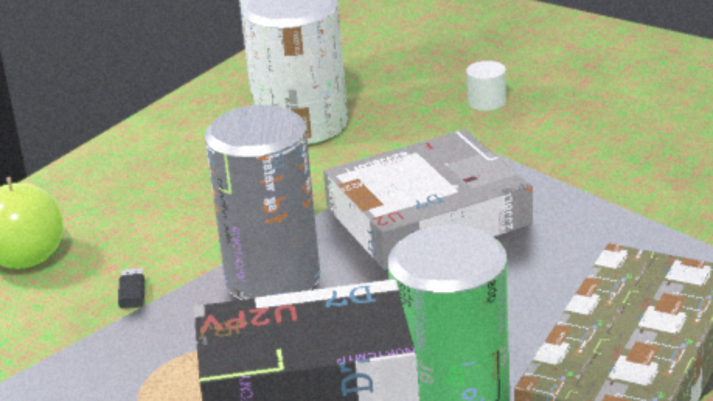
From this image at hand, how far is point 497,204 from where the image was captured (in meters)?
1.100

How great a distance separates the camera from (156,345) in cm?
102.7

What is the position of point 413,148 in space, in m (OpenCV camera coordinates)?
(0.042, -0.038, 1.165)

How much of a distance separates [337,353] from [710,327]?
30.0cm

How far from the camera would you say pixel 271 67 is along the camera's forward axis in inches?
47.68

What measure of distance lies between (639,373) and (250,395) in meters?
0.275

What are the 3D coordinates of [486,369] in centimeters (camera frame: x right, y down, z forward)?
(7.3, 9.5, 88.2)

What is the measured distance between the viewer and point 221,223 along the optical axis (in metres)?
1.038

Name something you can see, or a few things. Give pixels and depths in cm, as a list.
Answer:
- can (299, 56): 120.2 cm
- box (628, 358): 91.5 cm

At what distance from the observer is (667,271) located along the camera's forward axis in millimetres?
990

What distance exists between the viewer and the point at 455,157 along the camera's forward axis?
1.148m

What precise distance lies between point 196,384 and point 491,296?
221 mm

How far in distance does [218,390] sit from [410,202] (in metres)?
0.398

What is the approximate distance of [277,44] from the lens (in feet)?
3.931

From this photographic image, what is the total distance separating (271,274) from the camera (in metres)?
1.041
